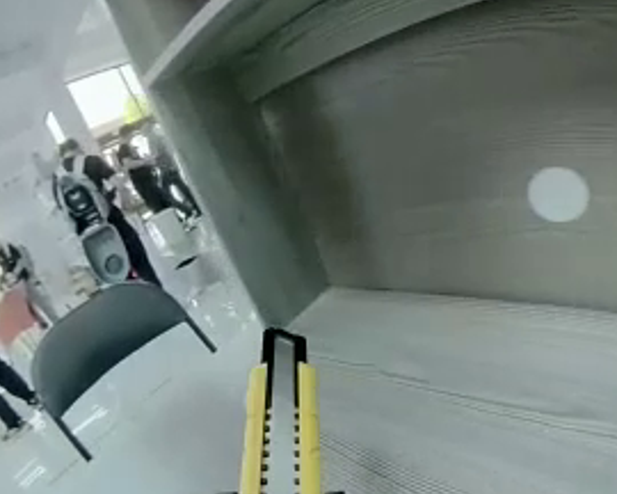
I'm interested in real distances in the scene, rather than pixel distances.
distance from point 391,142 to point 220,305 is roughly 258.0 cm
distance from point 300,108 to point 65,266 is roughly 450.7 cm
distance from point 60,325 to point 570,181 is roughly 101.3 cm
The camera sees point 300,108 at a depth of 39.8 cm.
The distance between the lens and point 387,154 is 36.4 cm.
The nearer to the camera, of point 60,325 and point 220,305, is point 60,325.
In camera coordinates, point 391,142 has a depth of 35.4 cm.
